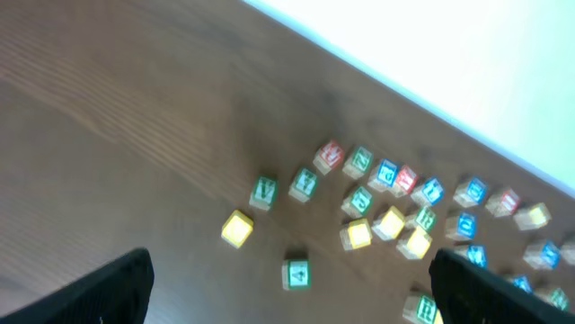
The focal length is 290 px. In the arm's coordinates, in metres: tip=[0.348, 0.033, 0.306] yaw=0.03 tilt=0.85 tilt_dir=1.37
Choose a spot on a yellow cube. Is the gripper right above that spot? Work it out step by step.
Yellow cube: at (238, 226)
Going straight down, the gripper lands at: (224, 269)
Offset right in the image ≈ 0.011 m
Offset up in the image ≈ 0.053 m
Image right, in the arm's axes = (cos(yaw), sin(yaw)) = (cos(0.03), sin(0.03)) = (1.000, 0.030)
Image up, in the arm's axes = (-sin(yaw), cos(yaw)) = (-0.030, 1.000)
Move = offset right × image right + offset up × image up = 0.011 × (1.000, 0.030) + 0.053 × (-0.030, 1.000) = (0.009, 0.053) m
Goal = tip + move = (0.348, 0.033) + (0.009, 0.053) = (0.357, 0.086) m
Length of the move = √(0.009² + 0.053²) = 0.054 m
Lined up (within 0.02 m)? 0.054 ≥ 0.02, so no
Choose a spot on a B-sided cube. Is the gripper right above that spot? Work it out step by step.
B-sided cube: at (328, 158)
Going straight down, the gripper lands at: (224, 269)
Offset right in the image ≈ 0.138 m
Offset up in the image ≈ 0.160 m
Image right, in the arm's axes = (cos(yaw), sin(yaw)) = (cos(0.03), sin(0.03)) = (1.000, 0.030)
Image up, in the arm's axes = (-sin(yaw), cos(yaw)) = (-0.030, 1.000)
Move = offset right × image right + offset up × image up = 0.138 × (1.000, 0.030) + 0.160 × (-0.030, 1.000) = (0.133, 0.164) m
Goal = tip + move = (0.348, 0.033) + (0.133, 0.164) = (0.481, 0.197) m
Length of the move = √(0.133² + 0.164²) = 0.211 m
Lined up (within 0.02 m)? 0.211 ≥ 0.02, so no
